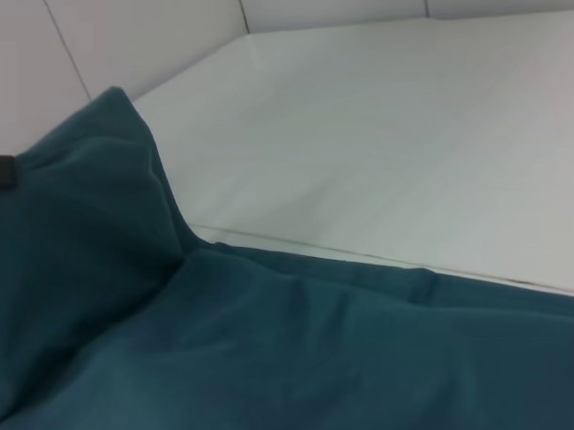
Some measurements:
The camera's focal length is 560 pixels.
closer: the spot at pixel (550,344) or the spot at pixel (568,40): the spot at pixel (550,344)
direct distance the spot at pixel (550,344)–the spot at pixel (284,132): 433 mm
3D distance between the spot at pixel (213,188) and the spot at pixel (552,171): 325 mm
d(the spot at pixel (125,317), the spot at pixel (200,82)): 619 mm
